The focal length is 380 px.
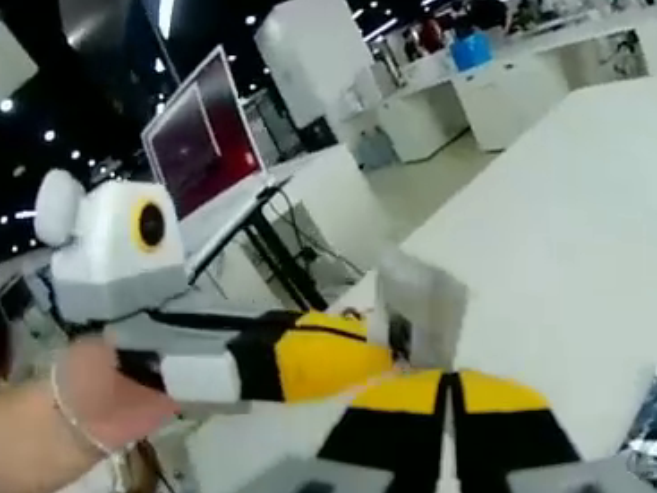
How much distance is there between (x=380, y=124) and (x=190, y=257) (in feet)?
12.42

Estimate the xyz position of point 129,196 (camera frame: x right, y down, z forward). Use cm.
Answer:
(-10.2, -2.1, 16.8)

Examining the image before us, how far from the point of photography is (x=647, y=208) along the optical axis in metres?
0.30

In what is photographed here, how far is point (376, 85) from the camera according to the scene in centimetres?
384.6

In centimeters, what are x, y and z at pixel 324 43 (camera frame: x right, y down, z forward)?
(-18.1, -253.2, 431.6)

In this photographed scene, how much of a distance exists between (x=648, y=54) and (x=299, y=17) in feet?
13.36

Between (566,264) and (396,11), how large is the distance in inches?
234.95

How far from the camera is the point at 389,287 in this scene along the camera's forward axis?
0.15m

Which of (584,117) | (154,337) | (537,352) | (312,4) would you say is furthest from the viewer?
(312,4)

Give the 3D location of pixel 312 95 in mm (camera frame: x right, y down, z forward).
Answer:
(-277, -1864, 4496)

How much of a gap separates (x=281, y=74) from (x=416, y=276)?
203.24 inches

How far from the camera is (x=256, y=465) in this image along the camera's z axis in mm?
351

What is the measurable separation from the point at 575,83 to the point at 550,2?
2913mm

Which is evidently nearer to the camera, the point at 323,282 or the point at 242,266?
the point at 242,266

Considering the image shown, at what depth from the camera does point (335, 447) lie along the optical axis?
0.234 feet

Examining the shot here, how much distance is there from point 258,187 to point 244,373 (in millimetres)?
459

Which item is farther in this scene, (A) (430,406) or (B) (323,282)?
(B) (323,282)

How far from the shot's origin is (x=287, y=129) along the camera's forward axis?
5.36 metres

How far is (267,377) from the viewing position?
14.4cm

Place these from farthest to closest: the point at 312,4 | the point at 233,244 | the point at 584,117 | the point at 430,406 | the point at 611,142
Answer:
the point at 312,4 > the point at 233,244 > the point at 584,117 > the point at 611,142 > the point at 430,406

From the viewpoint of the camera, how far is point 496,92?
95.56 inches

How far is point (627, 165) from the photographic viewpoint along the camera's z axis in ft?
1.27

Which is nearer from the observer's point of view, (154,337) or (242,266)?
(154,337)
